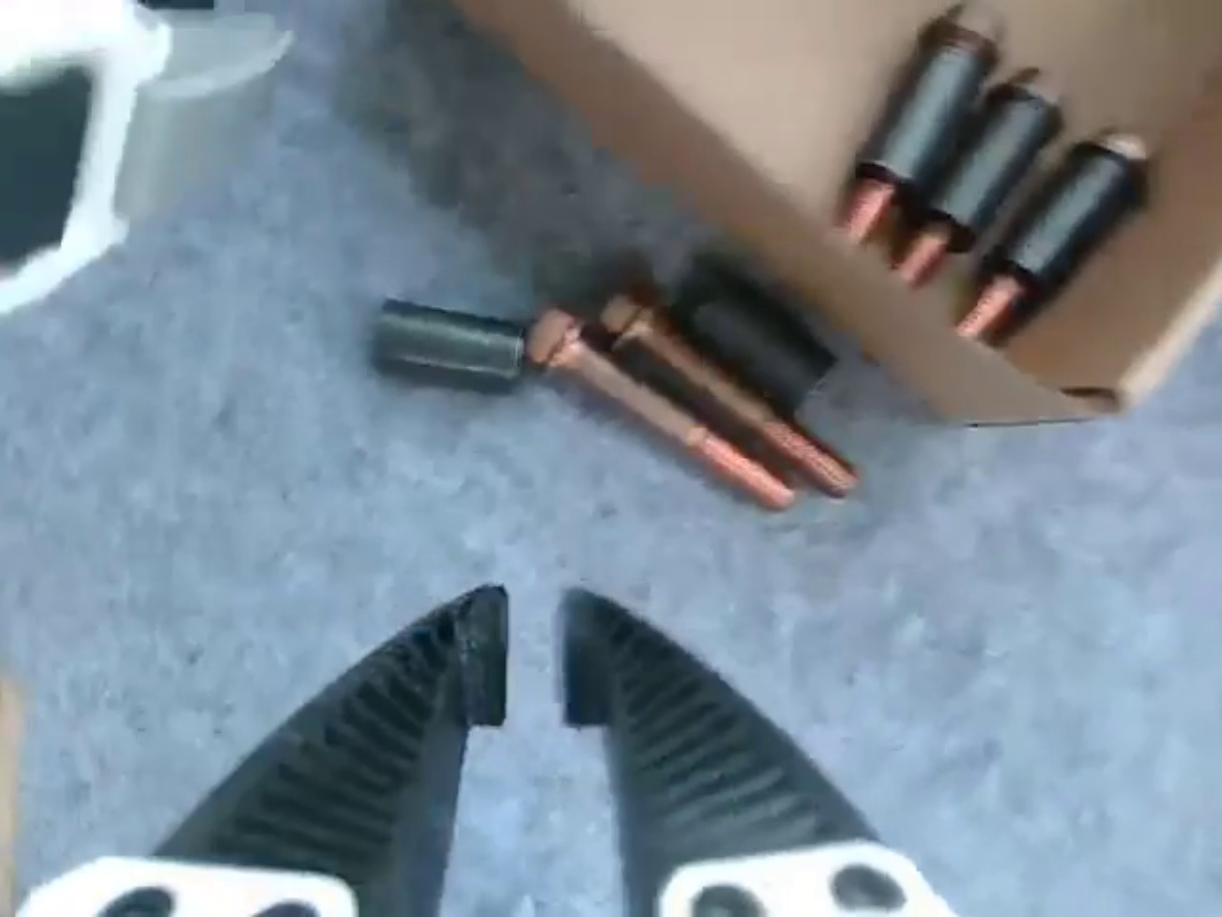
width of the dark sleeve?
1.5 centimetres.
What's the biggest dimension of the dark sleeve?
3.8 centimetres.
